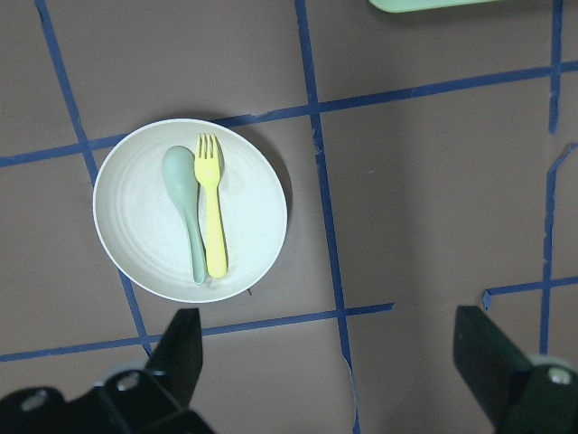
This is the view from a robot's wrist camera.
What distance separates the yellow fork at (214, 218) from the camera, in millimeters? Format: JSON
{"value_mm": 449}
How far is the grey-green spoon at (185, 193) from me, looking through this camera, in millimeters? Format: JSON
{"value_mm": 442}
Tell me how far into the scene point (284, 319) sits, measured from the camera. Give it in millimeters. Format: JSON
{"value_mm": 503}
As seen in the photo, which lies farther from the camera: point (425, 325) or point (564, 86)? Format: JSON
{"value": "point (425, 325)"}
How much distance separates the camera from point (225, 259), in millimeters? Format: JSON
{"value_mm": 467}
